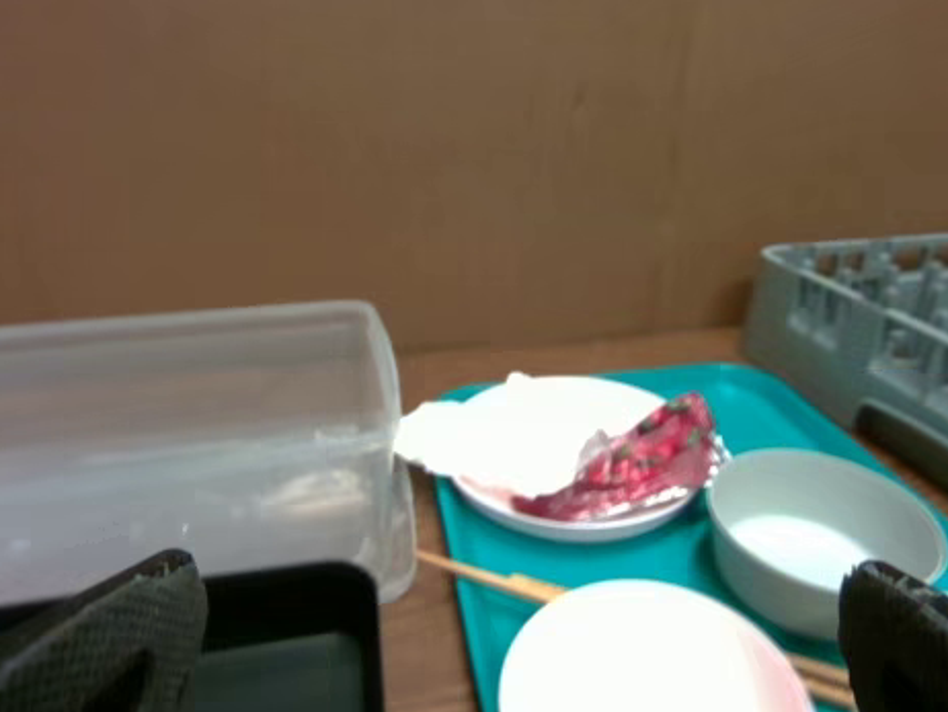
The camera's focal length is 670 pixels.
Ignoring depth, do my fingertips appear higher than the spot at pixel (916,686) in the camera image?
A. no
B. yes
B. yes
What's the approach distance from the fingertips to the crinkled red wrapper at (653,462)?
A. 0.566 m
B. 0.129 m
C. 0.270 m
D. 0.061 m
C. 0.270 m
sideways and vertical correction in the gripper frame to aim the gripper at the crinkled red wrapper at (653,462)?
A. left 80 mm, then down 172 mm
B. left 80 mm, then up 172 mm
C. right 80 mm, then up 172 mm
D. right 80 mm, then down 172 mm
D. right 80 mm, then down 172 mm
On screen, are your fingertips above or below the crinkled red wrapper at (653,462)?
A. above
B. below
B. below
